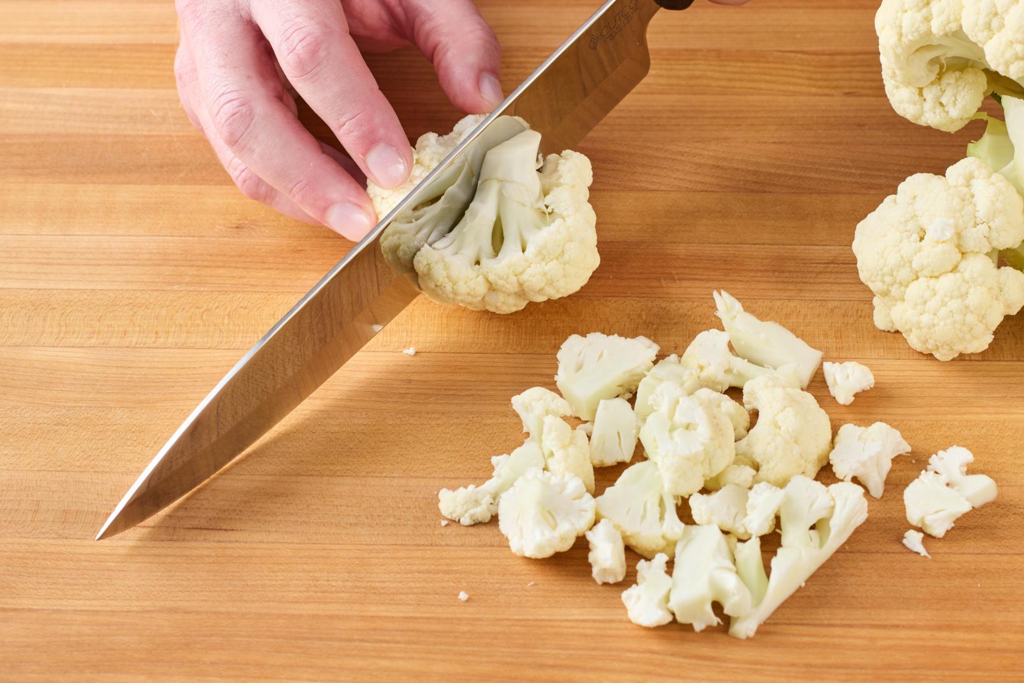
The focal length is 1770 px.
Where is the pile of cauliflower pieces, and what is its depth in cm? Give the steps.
Location: (703, 471)
Edges: (442, 490), (994, 486)
Size in the image = √((994 − 442)² + (490 − 486)²) = 552 px
Actual size ≈ 15.8 cm
Depth = focal length × actual size ÷ size in the image = 1770 × 15.8 ÷ 552 = 50.7 cm
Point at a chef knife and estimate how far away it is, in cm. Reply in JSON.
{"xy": [367, 268], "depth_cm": 54.1}
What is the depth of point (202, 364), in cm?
55.3
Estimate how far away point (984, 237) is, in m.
0.534
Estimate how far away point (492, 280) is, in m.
0.546
